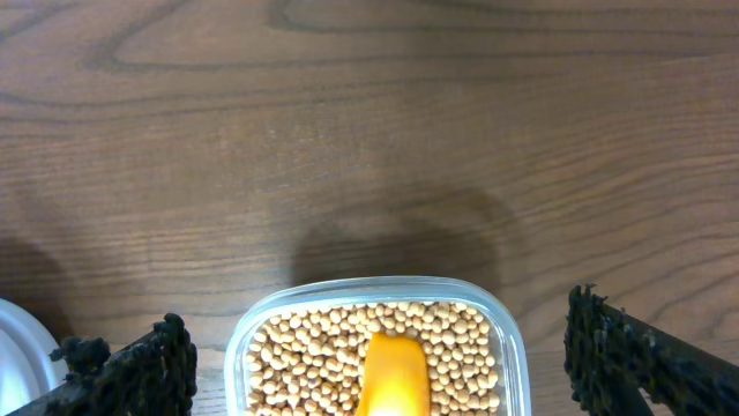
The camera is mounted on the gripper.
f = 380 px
**If the jaws kept going straight ahead, would they pass within 0.047 metres of the yellow scoop?**
nope

**Would moving the gripper 0.05 metres in its pointing direction leave it still before the yellow scoop?**
yep

